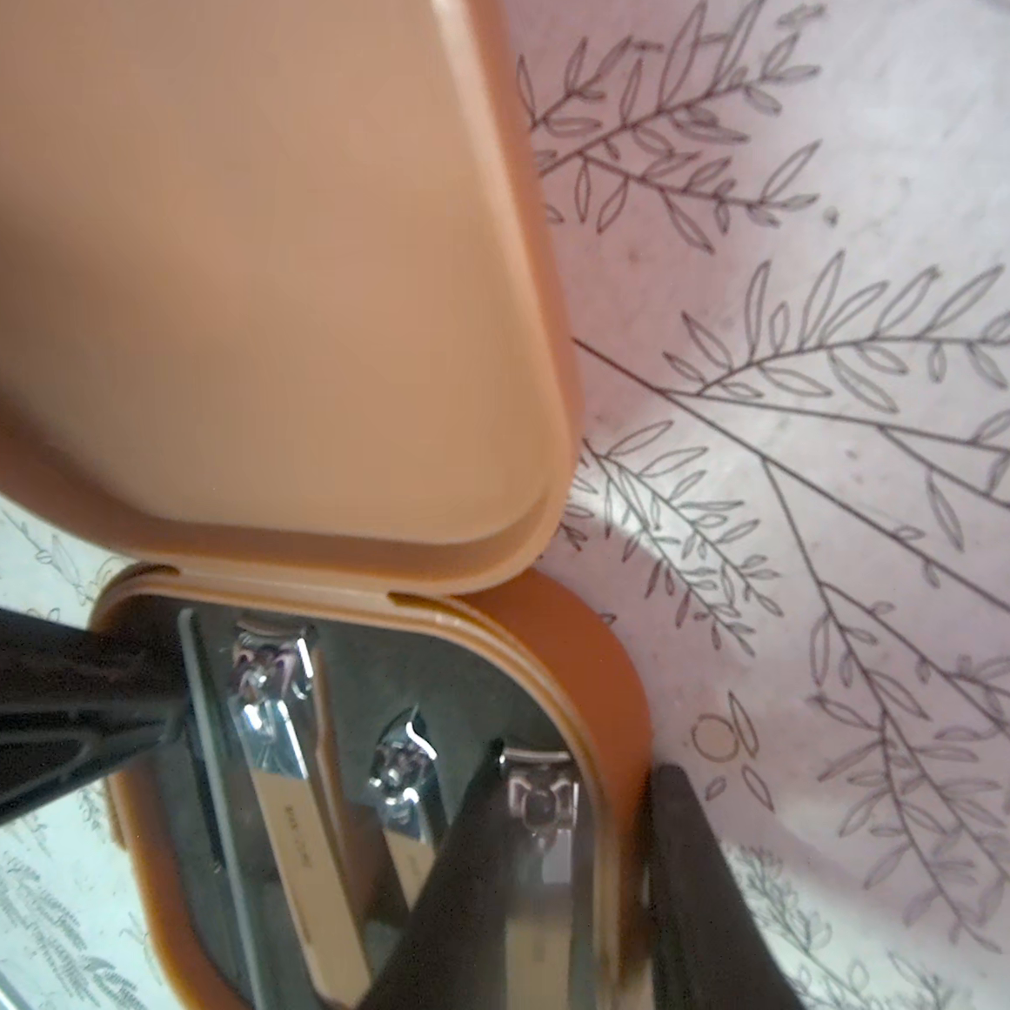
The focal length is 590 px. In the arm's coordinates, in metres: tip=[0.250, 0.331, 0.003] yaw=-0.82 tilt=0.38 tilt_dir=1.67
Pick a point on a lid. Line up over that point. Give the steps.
Lid: at (147, 214)
Where the gripper would land: (579, 814)
Gap right in the picture ≈ -0.049 m
Gap up in the picture ≈ 0.083 m
Picture right, in the arm's axes = (cos(yaw), sin(yaw)) = (cos(-0.82), sin(-0.82)) = (0.682, -0.731)
Picture up, in the arm's axes = (-sin(yaw), cos(yaw)) = (0.731, 0.682)
Move = gap right · picture right + gap up · picture up = -0.049 · (0.682, -0.731) + 0.083 · (0.731, 0.682) = (0.027, 0.092) m
Target = tip + move = (0.250, 0.331) + (0.027, 0.092) = (0.277, 0.423) m
Distance to move = √(0.027² + 0.092²) = 0.096 m
Lined up before the move (within 0.02 m)? 0.096 ≥ 0.02, so no
